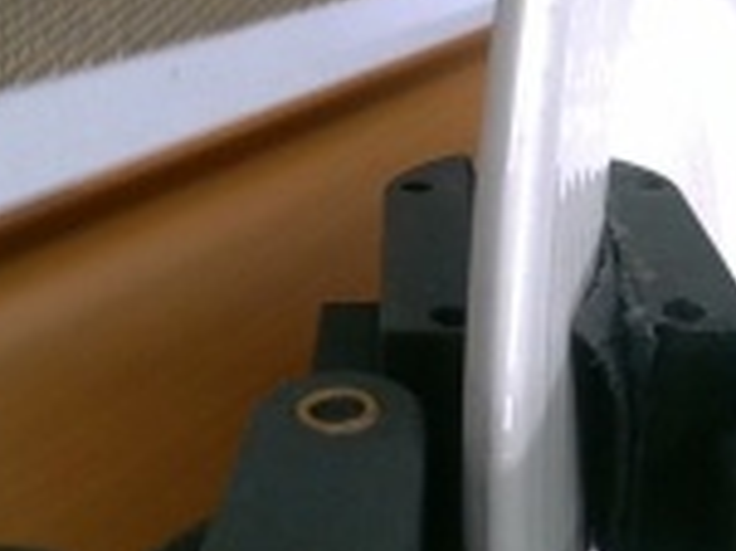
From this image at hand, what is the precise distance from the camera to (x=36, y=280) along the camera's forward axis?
0.545 ft

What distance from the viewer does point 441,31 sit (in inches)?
10.77

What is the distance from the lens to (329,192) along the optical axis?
0.716 ft

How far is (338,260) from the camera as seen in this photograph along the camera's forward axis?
21.2 cm

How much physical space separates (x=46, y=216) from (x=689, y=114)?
0.359 ft

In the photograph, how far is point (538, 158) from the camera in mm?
72

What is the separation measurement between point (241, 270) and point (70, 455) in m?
0.049

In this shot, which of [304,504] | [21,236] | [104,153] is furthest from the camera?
[104,153]

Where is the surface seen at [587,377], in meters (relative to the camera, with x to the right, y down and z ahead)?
(0.018, 0.008, 0.085)

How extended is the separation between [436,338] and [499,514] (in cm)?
1.6

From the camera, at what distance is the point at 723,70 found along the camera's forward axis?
7.33 inches

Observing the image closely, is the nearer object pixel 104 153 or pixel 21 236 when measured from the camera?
pixel 21 236

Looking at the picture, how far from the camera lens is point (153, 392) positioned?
0.173 m

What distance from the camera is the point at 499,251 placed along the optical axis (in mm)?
73

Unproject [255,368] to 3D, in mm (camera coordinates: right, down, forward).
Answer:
(-20, 16, 189)

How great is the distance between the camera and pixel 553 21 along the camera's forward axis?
0.237 feet

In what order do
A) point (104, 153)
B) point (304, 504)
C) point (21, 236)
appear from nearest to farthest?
point (304, 504) < point (21, 236) < point (104, 153)

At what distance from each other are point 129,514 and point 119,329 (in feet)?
0.097

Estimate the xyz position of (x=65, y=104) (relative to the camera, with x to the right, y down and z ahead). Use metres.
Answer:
(-0.053, -0.030, 0.188)

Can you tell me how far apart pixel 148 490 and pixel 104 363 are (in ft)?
0.069
